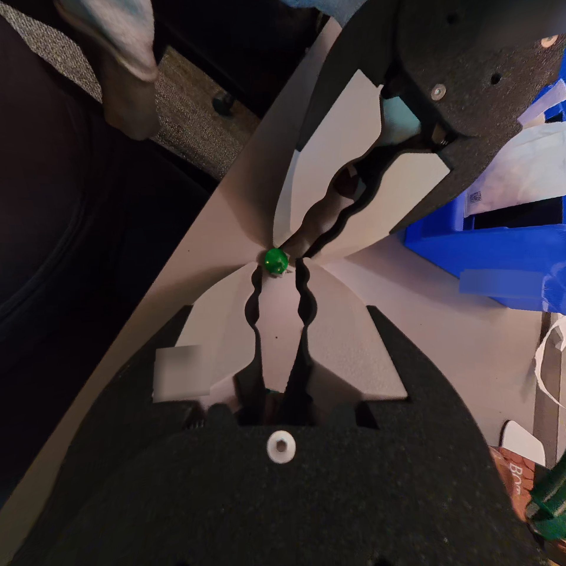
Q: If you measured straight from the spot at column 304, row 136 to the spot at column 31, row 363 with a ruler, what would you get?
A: 24.1 cm
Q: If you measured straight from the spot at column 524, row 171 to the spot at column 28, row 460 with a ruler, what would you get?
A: 51.1 cm
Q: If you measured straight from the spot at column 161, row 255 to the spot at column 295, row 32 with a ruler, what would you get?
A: 23.2 cm
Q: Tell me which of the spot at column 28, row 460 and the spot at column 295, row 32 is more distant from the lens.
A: The spot at column 295, row 32
